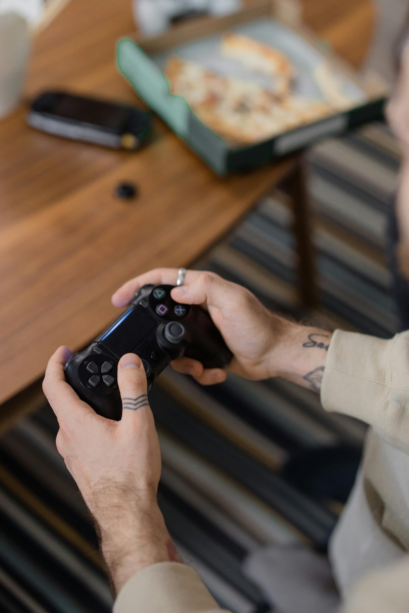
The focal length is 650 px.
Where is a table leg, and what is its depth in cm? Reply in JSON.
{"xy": [304, 235], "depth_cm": 112.6}
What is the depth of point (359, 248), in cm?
132.0
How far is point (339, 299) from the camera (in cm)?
122.9
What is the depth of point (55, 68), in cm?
87.7
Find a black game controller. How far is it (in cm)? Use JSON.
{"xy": [148, 342], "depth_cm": 58.7}
